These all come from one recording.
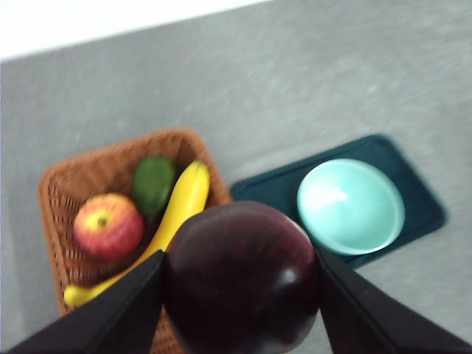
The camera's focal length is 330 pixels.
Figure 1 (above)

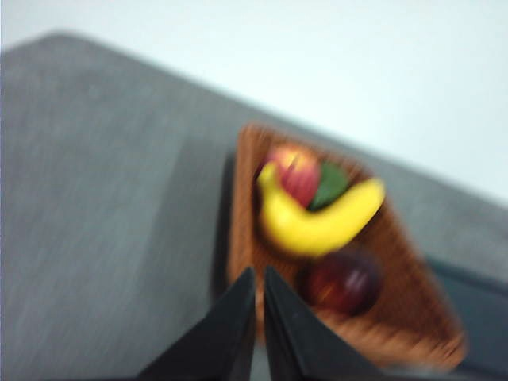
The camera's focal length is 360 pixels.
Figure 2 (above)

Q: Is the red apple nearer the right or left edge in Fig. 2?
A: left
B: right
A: B
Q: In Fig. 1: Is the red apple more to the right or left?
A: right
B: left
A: B
